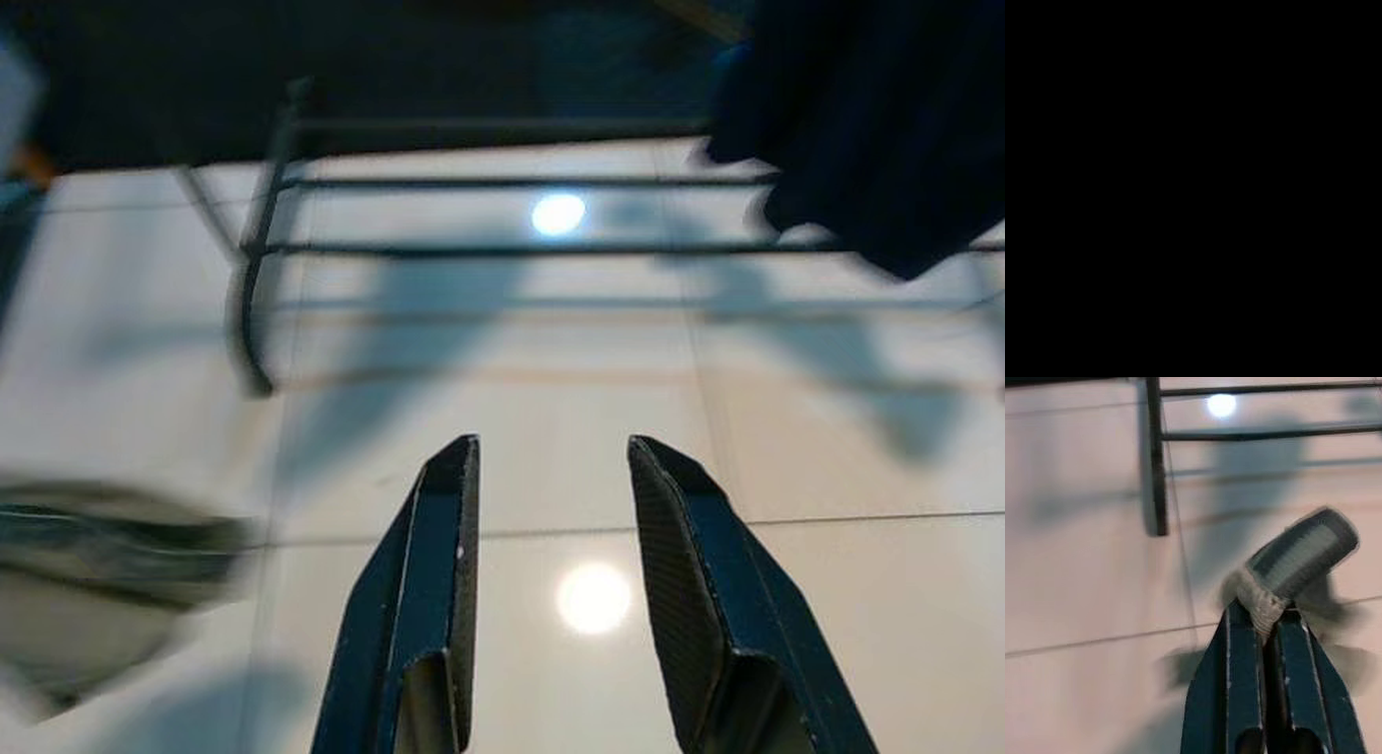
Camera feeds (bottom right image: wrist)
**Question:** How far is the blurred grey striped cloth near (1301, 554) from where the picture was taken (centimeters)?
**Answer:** 9.1

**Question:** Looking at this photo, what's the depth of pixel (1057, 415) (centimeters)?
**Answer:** 87.5

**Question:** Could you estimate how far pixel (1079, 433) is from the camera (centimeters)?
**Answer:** 86.1

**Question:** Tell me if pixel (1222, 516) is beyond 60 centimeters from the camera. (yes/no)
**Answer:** yes

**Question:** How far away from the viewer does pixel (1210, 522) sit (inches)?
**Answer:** 31.3

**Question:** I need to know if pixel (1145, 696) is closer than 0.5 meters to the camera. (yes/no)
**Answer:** no

